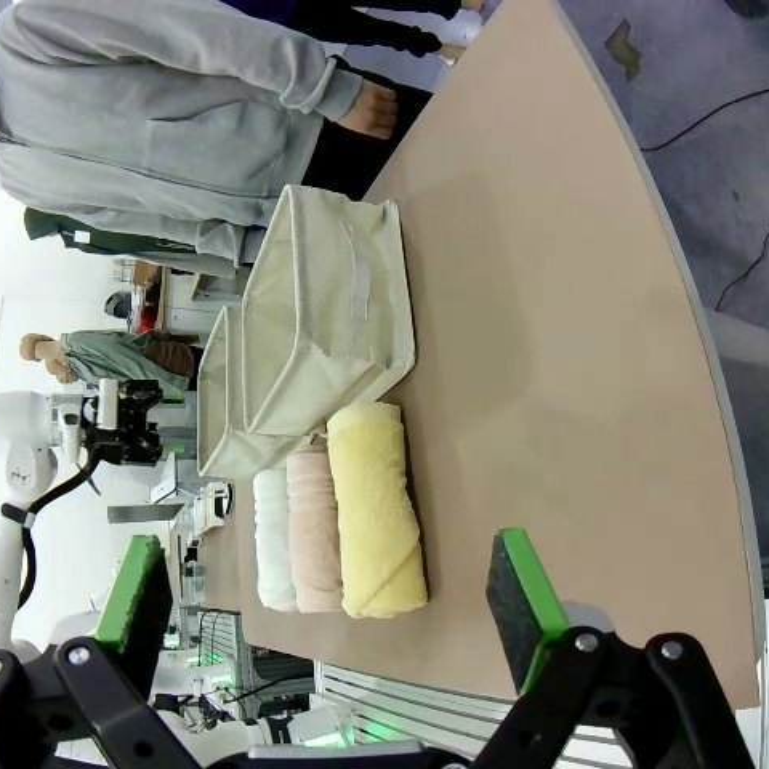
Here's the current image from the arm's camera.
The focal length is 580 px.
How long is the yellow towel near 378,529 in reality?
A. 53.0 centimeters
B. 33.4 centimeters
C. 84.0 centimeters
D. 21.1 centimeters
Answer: D
